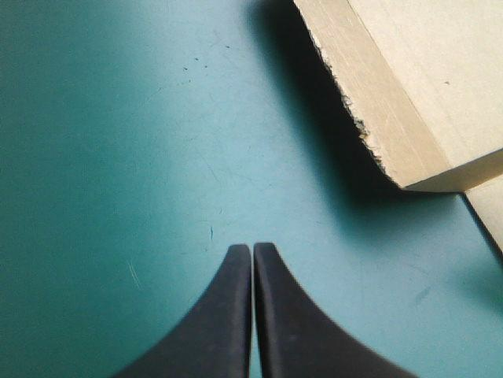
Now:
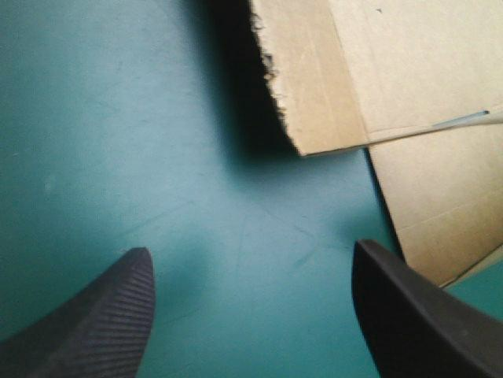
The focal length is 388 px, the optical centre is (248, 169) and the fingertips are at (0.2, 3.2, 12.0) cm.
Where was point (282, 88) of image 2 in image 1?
[375, 143]
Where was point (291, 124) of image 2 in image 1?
[388, 167]
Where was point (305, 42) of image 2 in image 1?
[387, 111]
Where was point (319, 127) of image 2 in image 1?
[412, 171]
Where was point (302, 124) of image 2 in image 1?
[397, 167]
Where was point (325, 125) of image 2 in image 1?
[417, 169]
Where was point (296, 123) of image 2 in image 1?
[391, 166]
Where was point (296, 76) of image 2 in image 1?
[385, 134]
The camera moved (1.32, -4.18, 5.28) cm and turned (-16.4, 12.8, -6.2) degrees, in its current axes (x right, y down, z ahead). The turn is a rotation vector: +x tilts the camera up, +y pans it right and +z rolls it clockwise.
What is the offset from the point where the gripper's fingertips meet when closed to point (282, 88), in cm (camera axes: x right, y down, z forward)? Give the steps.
In image 1: (375, 143)
Lens distortion: small
With the camera's turn undone = (375, 143) rotated by (16.4, -12.8, 6.2) degrees = (296, 40)
Shift in y = 40 - 88 = -48 px
Pixels from centre = 40 - 169 = -129 px
Depth = (focal length * move down - pixels from centre * move ahead) / shift = (388 * (-4.18) - (-129) * 5.28) / (-48) = (-1621.84 - (-681.12)) / (-48) = -940.72 / (-48) = 19.6 cm
Right of the camera = (x - centre x) * depth / focal length = (282 - 248) * 19.6 / 388 = 1.7 cm
Down from the camera = (y - centre y) * depth / focal length = (88 - 169) * 19.6 / 388 = -4.1 cm
From the fingertips = (right, down, depth) - fingertips = (1.7, -4.1, 19.6) - (0.2, 3.2, 12.0) = (1.5, -7.3, 7.6) cm
Between the fingers? no
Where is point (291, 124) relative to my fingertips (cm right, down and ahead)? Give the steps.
In image 1: (388, 167)
Lens distortion: small
With the camera's turn undone = (388, 167) rotated by (16.4, -12.8, 6.2) degrees = (304, 66)
Shift in y = 66 - 124 = -58 px
Pixels from centre = 66 - 169 = -103 px
Depth = (focal length * move down - pixels from centre * move ahead) / shift = (388 * (-4.18) - (-103) * 5.28) / (-58) = (-1621.84 - (-543.84)) / (-58) = -1078 / (-58) = 18.6 cm
Right of the camera = (x - centre x) * depth / focal length = (291 - 248) * 18.6 / 388 = 2.1 cm
Down from the camera = (y - centre y) * depth / focal length = (124 - 169) * 18.6 / 388 = -2.2 cm
From the fingertips = (right, down, depth) - fingertips = (2.1, -2.2, 18.6) - (0.2, 3.2, 12.0) = (1.9, -5.4, 6.6) cm
Between the fingers? no
